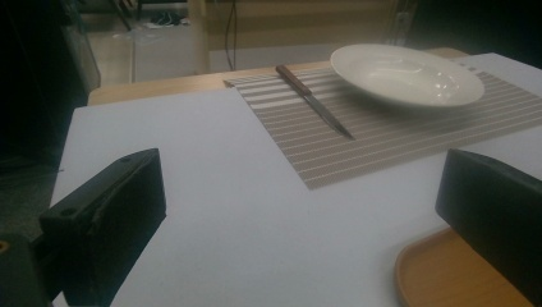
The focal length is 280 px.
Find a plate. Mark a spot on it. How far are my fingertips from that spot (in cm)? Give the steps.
Where the fingertips would meet: at (296, 169), depth: about 11.2 cm
Plate: at (410, 78), depth: about 44.7 cm
Ahead = object depth - fingertip depth = 44.7 - 11.2 = 33.5 cm
Right of the fingertips: about 21.9 cm
Down from the fingertips: about -12.7 cm
Straight-line distance = sqrt(ahead^2 + right^2 + down^2) = sqrt(33.5^2 + 21.9^2 + (-12.7)^2) = 42.0 cm
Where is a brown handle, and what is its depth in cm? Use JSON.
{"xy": [283, 70], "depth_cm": 44.7}
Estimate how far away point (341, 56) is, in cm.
44.1
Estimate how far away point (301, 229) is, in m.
0.223
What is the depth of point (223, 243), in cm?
21.0
